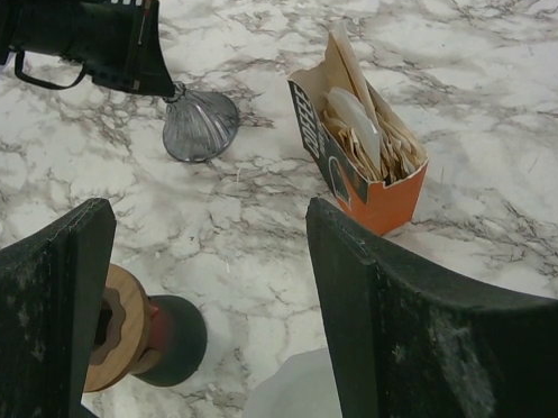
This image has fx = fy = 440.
Query: How far is the carton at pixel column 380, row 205 from the end of the gripper fingers, in centimetres? Leave out the unit.
Result: 26.8
